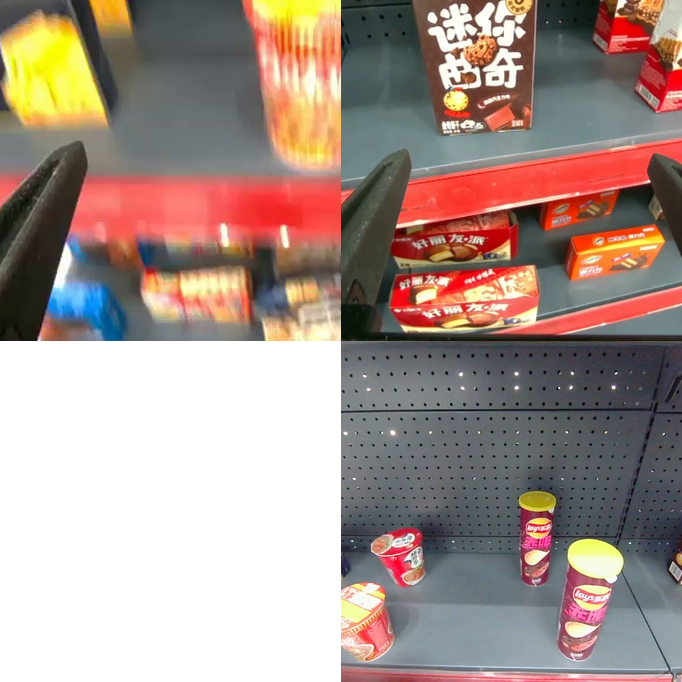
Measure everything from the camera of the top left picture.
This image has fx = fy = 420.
point column 290, row 123/the red noodle cup seen at column 335, row 56 closer to camera: The red noodle cup seen at column 335, row 56
nearer to lens (point column 187, row 51 / point column 281, row 166): Point column 281, row 166
3D distance between the red noodle cup seen at column 335, row 56 and point column 198, row 68: 6.6 inches
nearest to cam (point column 248, row 155|point column 198, row 68): Point column 248, row 155
